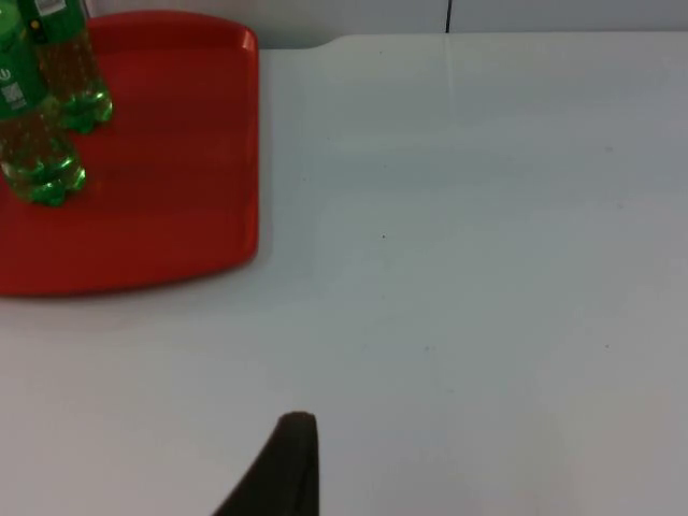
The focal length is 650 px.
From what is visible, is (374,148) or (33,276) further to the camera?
(374,148)

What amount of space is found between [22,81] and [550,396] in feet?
1.419

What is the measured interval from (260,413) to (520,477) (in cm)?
16.7

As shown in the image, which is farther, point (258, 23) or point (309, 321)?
point (258, 23)

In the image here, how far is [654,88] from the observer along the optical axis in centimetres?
65.1

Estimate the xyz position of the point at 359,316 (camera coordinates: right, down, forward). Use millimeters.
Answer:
(12, 29, 480)

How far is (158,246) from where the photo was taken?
528 millimetres

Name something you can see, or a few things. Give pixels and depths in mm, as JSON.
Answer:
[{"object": "tray", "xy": [173, 161], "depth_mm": 597}, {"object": "bottle", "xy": [32, 141], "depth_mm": 520}]

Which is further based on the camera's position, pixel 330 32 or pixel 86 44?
pixel 330 32

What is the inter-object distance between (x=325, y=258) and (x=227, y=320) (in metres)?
0.093

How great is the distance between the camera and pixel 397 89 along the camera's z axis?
26.08 inches

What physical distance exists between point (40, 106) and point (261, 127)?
197mm

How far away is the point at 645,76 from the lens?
0.663 metres

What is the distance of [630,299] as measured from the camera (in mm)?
483

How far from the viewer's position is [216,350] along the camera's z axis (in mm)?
464

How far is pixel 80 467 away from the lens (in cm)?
41.1

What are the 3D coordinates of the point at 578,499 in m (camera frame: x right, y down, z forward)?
(0.139, 0.131, 0.389)

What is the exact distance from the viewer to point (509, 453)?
409mm
